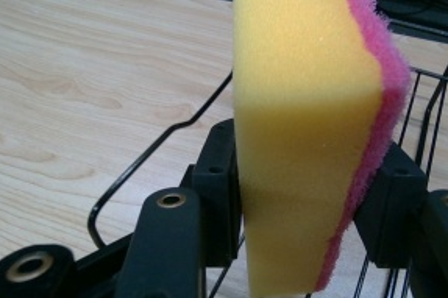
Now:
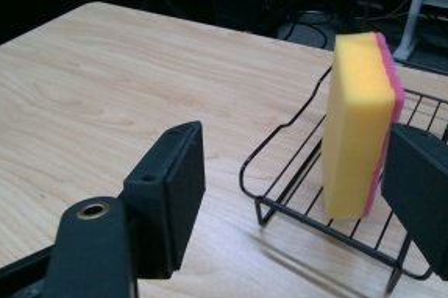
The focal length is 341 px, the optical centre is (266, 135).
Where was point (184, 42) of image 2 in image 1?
[68, 2]
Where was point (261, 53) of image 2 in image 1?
[174, 14]
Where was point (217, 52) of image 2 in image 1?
[113, 13]
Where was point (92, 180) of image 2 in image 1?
out of view
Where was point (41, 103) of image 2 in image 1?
out of view
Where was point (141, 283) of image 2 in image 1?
out of view
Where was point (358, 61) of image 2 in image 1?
out of view
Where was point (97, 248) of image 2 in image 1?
on the gripper
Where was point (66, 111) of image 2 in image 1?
out of view
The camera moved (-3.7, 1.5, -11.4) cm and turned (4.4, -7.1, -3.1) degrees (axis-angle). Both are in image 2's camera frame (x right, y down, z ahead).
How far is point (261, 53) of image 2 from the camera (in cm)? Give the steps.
Same point in image 1: (174, 14)
Lens distortion: small
Corrected for the turn = (174, 14) rotated by (-4.4, 7.1, 3.1) degrees = (225, 42)
Parallax in x = 225 − 261 = -36 px
Pixels from centre = 225 − 266 = -41 px
Depth = (focal length × move right − pixels from centre × move ahead) ÷ parallax = (341 × (-3.7) − (-41) × (-11.4)) ÷ (-36) = (-1261.7 − 467.4) ÷ (-36) = -1729.1 ÷ (-36) = 48.0 cm
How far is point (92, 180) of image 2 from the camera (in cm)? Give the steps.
Same point in image 1: out of view, so can't triangulate
Depth ≈ 33.0 cm
